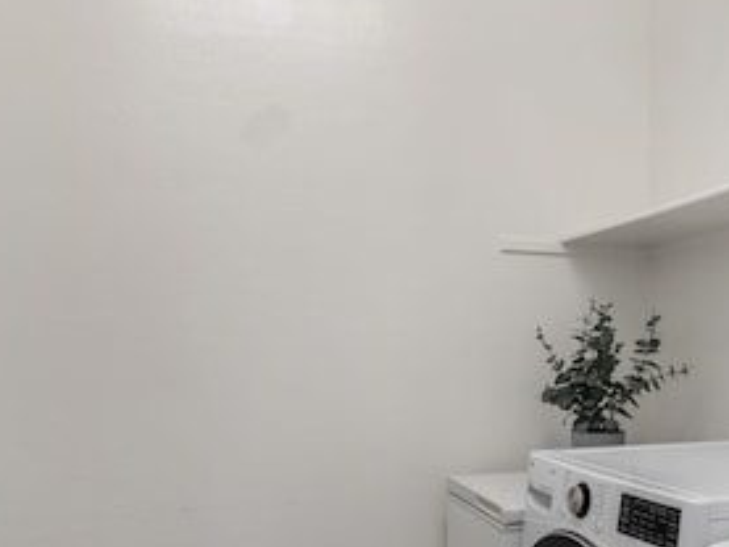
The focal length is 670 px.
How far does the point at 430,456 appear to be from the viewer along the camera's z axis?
2106 millimetres

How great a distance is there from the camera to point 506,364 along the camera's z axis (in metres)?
2.20

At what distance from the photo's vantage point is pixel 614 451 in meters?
1.54

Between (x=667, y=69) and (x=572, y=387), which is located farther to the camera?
(x=667, y=69)

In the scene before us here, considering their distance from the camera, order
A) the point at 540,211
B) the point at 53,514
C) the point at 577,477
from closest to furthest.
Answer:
the point at 577,477 < the point at 53,514 < the point at 540,211

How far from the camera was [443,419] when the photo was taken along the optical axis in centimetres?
213

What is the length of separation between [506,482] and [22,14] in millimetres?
1868

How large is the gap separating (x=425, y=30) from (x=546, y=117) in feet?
1.62

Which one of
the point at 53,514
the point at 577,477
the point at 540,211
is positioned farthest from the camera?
the point at 540,211

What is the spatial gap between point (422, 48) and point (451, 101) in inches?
7.3

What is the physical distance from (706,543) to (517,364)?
129cm

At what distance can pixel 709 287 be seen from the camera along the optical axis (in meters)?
2.02

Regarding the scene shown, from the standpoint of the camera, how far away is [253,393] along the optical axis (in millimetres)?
2063

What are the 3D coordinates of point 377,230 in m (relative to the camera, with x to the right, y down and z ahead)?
(0.06, -0.12, 2.18)

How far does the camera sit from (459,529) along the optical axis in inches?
73.6

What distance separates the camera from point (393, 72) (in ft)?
7.45

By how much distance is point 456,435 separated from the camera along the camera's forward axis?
2.13 metres

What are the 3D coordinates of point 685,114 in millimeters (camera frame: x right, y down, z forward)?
(1101, -529, 2212)

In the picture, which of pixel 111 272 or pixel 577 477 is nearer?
pixel 577 477

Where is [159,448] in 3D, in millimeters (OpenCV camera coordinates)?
(-576, 526, 2006)

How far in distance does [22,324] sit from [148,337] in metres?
0.31

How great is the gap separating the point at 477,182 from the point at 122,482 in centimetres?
143
